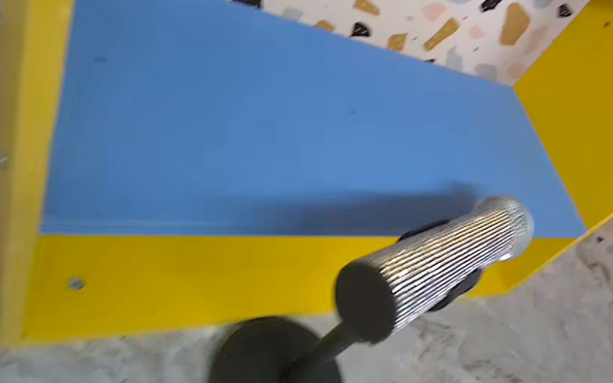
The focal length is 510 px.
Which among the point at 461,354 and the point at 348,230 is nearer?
the point at 348,230

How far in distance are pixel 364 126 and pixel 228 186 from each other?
14.3 cm

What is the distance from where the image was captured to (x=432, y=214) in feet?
1.342

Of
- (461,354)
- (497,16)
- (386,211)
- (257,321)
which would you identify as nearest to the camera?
(386,211)

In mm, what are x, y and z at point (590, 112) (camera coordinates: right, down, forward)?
(301, -79, 499)

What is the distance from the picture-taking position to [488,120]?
0.528 m

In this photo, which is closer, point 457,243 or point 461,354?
point 457,243

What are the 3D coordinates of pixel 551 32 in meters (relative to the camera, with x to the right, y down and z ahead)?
(0.321, -0.196, 0.633)

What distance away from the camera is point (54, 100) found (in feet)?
0.732

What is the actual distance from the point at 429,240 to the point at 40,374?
0.885 feet

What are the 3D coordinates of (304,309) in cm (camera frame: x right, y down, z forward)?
(0.2, 10.1, 46.9)

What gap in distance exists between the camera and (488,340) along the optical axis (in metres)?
0.550

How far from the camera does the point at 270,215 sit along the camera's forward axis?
338 millimetres

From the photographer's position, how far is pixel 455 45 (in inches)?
24.56

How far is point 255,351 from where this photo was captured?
0.419 meters

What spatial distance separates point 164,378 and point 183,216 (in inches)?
5.81

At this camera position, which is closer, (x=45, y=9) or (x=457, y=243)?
(x=45, y=9)

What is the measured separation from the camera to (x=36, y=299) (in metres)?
0.387

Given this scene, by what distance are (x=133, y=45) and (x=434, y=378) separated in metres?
0.375

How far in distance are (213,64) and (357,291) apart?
0.215 meters

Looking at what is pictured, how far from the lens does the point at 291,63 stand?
0.430 metres

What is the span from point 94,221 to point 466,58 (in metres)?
0.507

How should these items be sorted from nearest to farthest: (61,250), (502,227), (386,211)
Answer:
(502,227) < (386,211) < (61,250)
